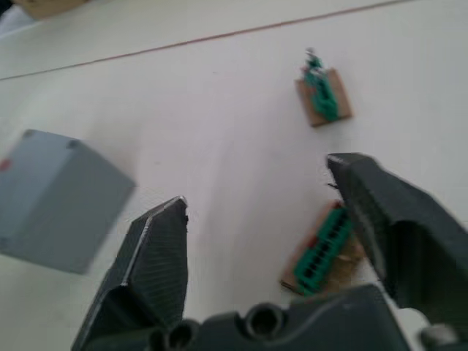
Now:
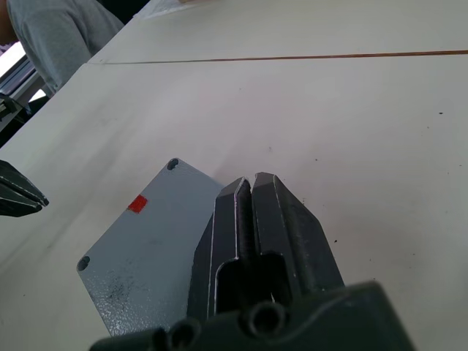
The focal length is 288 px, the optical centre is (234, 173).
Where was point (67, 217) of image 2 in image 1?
out of view
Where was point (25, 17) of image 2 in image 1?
out of view
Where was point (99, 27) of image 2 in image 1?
out of view
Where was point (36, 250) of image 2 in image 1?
out of view
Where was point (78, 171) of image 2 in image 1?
out of view
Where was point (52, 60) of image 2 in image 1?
out of view
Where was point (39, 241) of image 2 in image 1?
out of view
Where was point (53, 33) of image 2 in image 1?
out of view
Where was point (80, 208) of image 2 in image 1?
out of view
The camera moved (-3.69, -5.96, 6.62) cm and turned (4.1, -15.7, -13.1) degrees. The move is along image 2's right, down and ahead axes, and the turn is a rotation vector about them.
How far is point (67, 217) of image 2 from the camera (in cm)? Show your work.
Match in image 1: out of view, so can't triangulate
Depth ≈ 24.5 cm
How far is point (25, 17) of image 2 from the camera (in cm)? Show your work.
Match in image 1: out of view, so can't triangulate
Depth ≈ 73.7 cm
